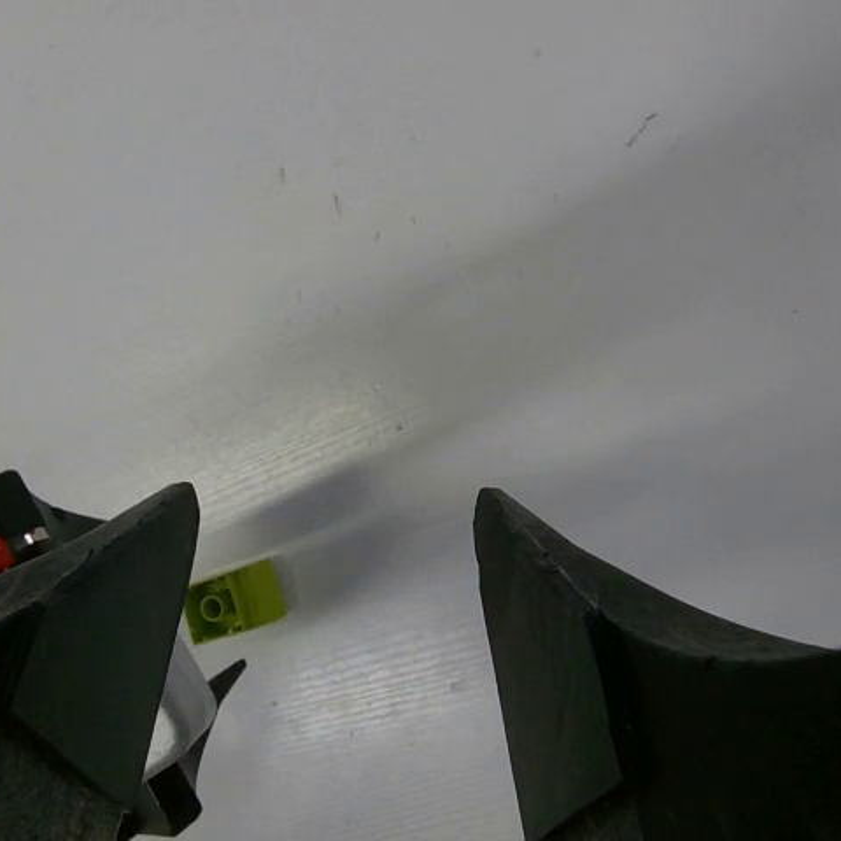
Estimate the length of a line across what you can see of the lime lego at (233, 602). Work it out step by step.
Actual size ≈ 3.2 cm
Opposite edges: (223, 571), (243, 631)
Size in the image = √((243 - 223)² + (631 - 571)²) = 63 px
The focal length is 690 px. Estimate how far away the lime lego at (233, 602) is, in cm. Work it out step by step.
Distance = focal length × actual size / size in the image = 690 × 3.2 / 63 = 35.0 cm
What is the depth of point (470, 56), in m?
0.344
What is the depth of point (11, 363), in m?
0.422
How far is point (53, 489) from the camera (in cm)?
41.1
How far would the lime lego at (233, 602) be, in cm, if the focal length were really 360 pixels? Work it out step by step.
Distance = focal length × actual size / size in the image = 360 × 3.2 / 63 = 18.3 cm
